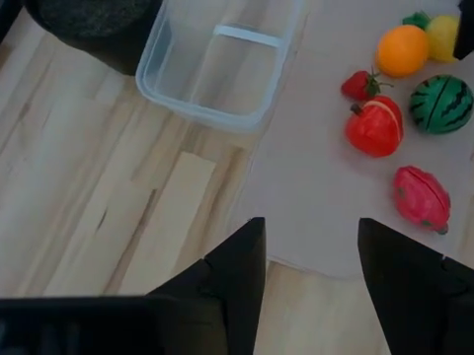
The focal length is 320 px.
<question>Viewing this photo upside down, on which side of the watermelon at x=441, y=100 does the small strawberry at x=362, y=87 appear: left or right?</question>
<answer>right</answer>
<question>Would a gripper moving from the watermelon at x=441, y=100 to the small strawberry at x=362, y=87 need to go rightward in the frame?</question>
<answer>no</answer>
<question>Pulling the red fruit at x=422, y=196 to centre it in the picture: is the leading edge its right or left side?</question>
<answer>left</answer>
